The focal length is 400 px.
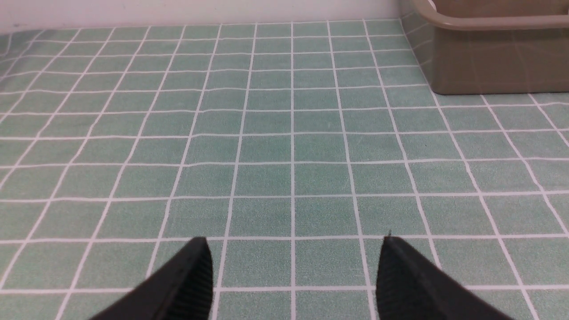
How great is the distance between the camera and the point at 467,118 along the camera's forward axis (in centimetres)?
37.5

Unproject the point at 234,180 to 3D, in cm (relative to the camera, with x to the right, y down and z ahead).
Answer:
(-4.2, 1.3, 32.4)

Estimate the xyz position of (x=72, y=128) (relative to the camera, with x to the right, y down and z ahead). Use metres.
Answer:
(-0.201, -0.034, 0.381)

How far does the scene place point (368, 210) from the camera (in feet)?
0.977

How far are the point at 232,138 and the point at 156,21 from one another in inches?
10.95

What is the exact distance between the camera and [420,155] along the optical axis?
0.340 metres

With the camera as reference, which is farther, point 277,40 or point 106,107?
point 277,40

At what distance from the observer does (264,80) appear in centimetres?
43.5

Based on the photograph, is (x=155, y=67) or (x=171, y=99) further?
(x=155, y=67)

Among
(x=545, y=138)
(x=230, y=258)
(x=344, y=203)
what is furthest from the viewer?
(x=545, y=138)

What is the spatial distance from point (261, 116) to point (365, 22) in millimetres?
238

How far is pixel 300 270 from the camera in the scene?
0.863ft

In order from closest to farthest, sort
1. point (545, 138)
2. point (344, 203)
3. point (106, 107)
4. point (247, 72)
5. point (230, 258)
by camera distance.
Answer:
point (230, 258) < point (344, 203) < point (545, 138) < point (106, 107) < point (247, 72)

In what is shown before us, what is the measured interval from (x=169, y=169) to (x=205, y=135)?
4.9 cm

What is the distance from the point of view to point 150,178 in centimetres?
32.8

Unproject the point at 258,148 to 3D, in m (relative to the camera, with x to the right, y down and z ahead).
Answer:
(-0.025, -0.015, 0.353)

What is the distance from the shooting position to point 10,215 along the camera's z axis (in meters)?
0.304

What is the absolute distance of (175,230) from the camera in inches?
11.40

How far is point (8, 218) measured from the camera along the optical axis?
0.302 metres

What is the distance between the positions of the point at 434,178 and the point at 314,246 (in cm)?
11.7

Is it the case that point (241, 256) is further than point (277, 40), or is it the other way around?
point (277, 40)

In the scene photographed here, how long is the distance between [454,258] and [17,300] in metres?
0.281

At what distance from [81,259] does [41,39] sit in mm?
378
